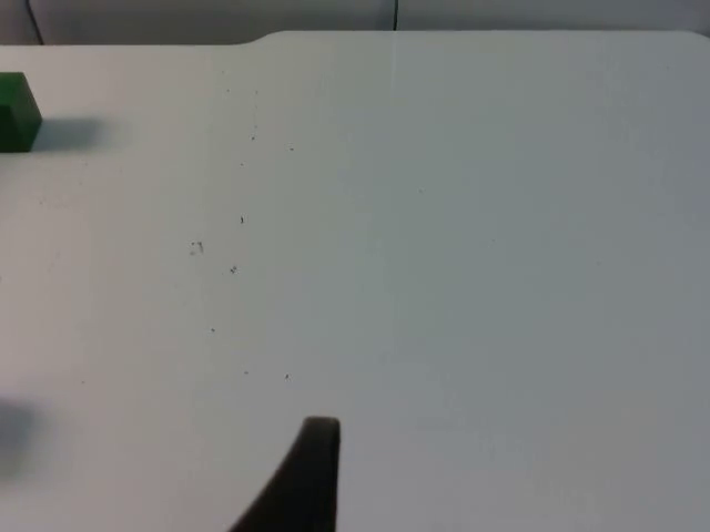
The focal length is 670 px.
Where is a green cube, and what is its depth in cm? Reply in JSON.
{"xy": [20, 119], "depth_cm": 58.6}
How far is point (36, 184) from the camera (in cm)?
57.3
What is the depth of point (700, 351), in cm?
47.2
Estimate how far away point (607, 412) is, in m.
0.439
